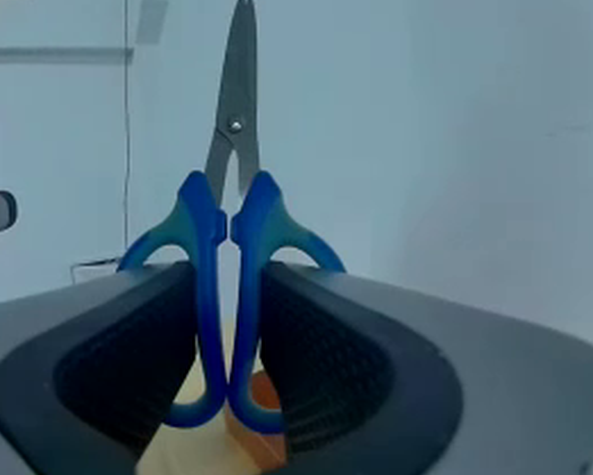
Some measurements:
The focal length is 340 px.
Q1. Depth estimate for the spot at pixel (532, 246), please.
A. 1724 millimeters B. 196 millimeters C. 405 millimeters D. 836 millimeters
A1. C

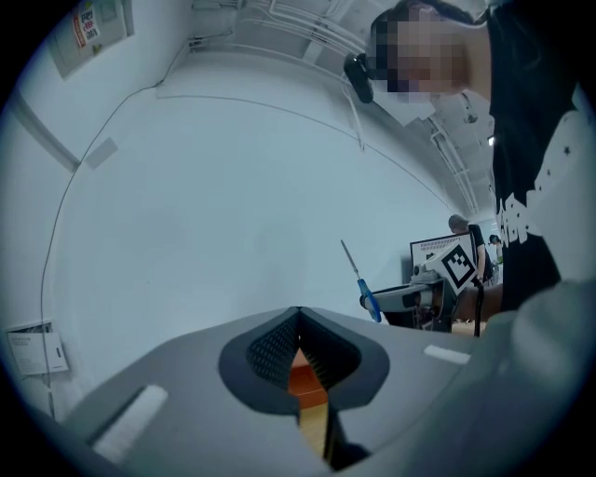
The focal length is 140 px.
Q2. Depth estimate for the spot at pixel (423, 185), please.
A. 1409 millimeters B. 2839 millimeters
A2. A

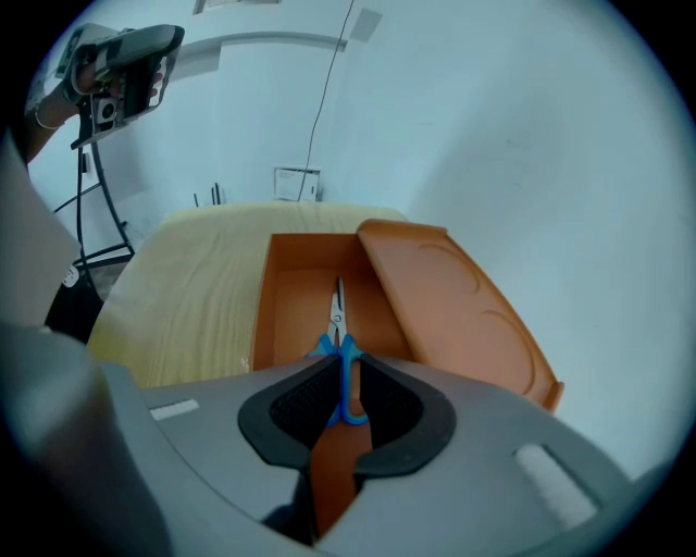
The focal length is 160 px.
Q3. Depth estimate for the open orange container at (288, 294), please.
A. 182 millimeters B. 302 millimeters C. 110 millimeters
A3. A

